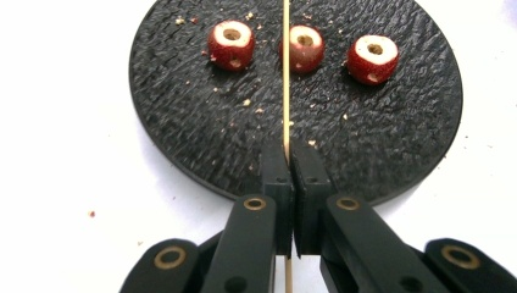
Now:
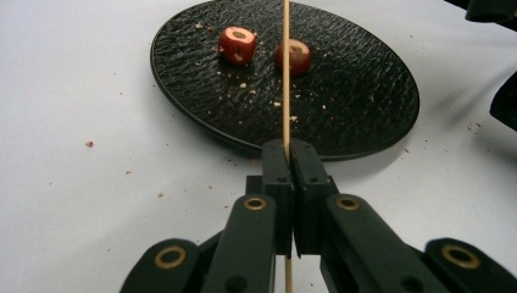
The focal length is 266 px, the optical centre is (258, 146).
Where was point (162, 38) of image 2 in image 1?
[139, 56]
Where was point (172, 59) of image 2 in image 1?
[157, 85]
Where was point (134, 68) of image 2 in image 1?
[116, 94]
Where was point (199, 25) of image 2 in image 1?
[180, 18]
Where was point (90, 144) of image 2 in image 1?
[92, 213]
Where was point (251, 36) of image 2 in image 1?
[247, 31]
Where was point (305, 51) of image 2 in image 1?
[317, 43]
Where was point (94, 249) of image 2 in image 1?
out of view
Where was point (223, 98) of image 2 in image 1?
[226, 130]
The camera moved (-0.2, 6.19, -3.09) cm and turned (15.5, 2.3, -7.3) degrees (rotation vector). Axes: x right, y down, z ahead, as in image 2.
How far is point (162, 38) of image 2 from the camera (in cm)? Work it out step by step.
Match in image 1: (139, 56)
Lens distortion: small
With the camera's turn undone = (139, 56) rotated by (-15.5, -2.3, 7.3) degrees = (141, 116)
Shift in y = 116 - 38 = 78 px
Pixels from centre = 116 - 146 = -30 px
Depth = (focal length * move down - pixels from centre * move ahead) / shift = (266 * 6.19 - (-30) * (-3.09)) / 78 = (1646.54 - 92.7) / 78 = 1553.84 / 78 = 19.9 cm
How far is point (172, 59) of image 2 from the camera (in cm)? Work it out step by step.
Match in image 1: (157, 85)
Lens distortion: small
With the camera's turn undone = (157, 85) rotated by (-15.5, -2.3, 7.3) degrees = (152, 145)
Shift in y = 145 - 59 = 86 px
Pixels from centre = 145 - 146 = -1 px
Depth = (focal length * move down - pixels from centre * move ahead) / shift = (266 * 6.19 - (-1) * (-3.09)) / 86 = (1646.54 - 3.09) / 86 = 1643.45 / 86 = 19.1 cm
